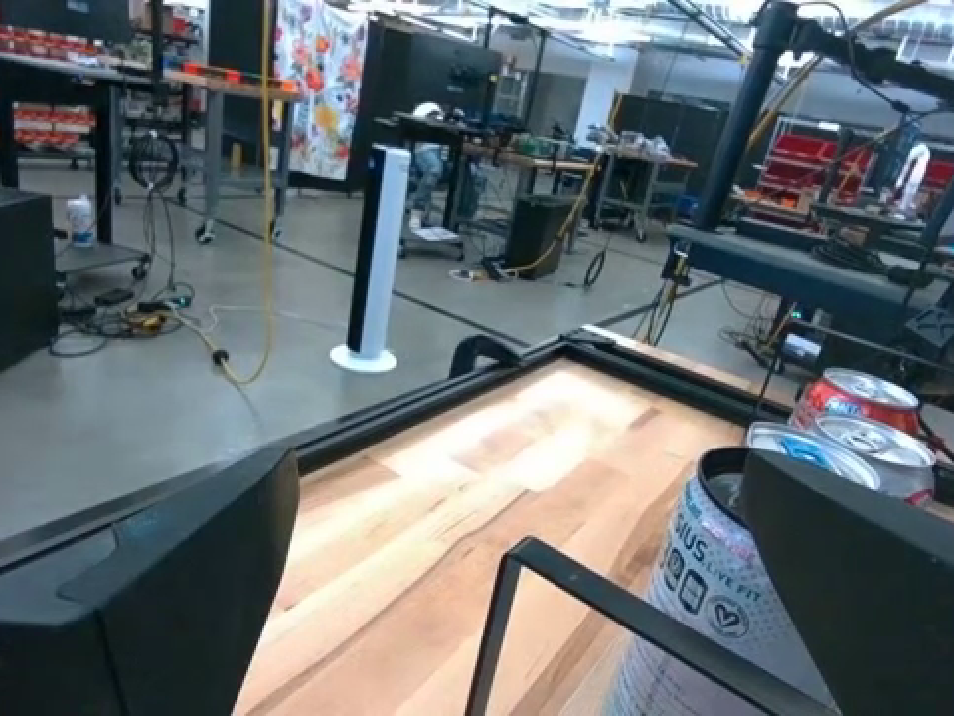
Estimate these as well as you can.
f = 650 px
fingertips to the can at x=845, y=394, forward component along the gripper's pointing direction only? Use a full sentence.

The fingertips would come level with the can at x=845, y=394 after a forward move of 11.0 in.

